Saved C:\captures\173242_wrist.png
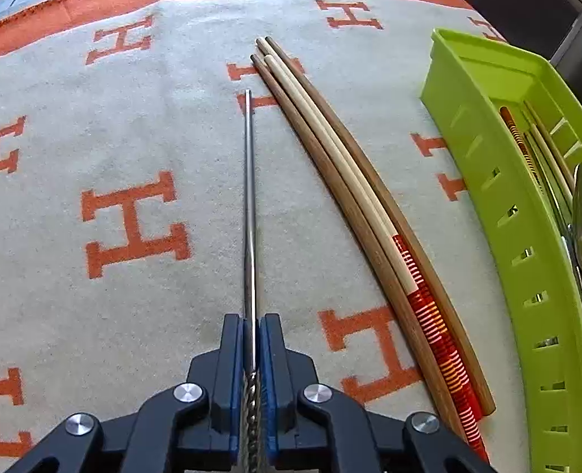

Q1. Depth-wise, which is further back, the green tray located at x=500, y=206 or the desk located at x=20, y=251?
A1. The green tray

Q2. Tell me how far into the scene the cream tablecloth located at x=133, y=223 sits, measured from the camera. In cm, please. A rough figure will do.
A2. ~14 centimetres

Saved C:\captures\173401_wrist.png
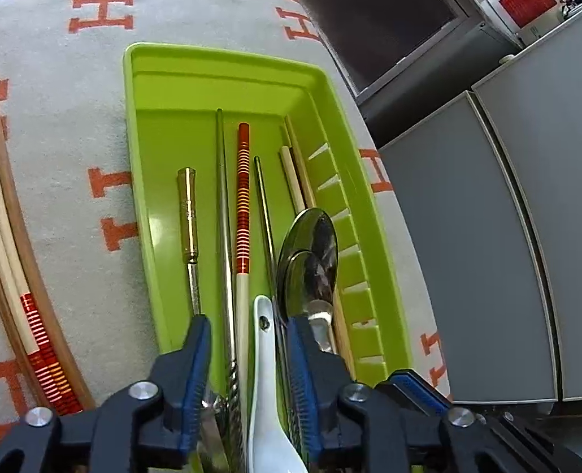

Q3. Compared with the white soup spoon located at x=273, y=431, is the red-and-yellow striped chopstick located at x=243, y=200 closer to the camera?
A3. No

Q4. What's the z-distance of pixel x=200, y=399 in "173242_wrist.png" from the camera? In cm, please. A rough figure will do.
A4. ~7 centimetres

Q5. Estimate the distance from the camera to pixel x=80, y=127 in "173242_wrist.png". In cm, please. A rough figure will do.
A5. ~16 centimetres

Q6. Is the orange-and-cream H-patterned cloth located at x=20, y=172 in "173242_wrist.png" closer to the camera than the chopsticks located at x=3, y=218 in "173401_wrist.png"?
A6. No

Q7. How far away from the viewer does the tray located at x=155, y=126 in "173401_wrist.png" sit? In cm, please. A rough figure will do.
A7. ~17 centimetres

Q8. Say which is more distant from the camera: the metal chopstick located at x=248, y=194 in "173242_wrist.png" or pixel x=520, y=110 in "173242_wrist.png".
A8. Pixel x=520, y=110 in "173242_wrist.png"

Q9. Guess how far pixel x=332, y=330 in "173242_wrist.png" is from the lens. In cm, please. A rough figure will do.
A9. ~13 centimetres

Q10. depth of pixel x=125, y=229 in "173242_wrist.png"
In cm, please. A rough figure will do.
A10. ~14 centimetres

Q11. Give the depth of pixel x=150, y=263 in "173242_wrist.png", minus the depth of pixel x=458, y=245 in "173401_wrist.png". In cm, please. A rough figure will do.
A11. -43 centimetres

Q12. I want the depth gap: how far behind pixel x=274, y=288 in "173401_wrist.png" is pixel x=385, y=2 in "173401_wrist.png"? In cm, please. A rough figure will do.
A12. ~34 centimetres

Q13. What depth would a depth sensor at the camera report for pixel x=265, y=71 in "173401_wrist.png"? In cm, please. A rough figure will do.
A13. ~18 centimetres

